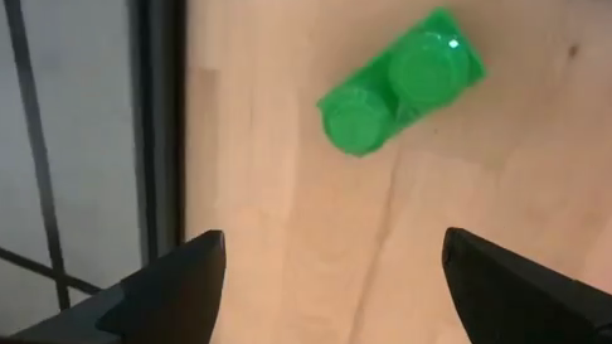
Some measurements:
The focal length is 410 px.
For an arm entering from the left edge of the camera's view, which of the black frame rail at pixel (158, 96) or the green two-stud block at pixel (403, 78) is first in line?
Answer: The black frame rail.
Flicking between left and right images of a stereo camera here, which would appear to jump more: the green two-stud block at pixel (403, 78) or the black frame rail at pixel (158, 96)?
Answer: The green two-stud block.
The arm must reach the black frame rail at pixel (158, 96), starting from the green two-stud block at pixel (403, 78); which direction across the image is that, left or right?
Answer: Left.
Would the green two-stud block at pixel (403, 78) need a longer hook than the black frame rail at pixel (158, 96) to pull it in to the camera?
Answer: No.
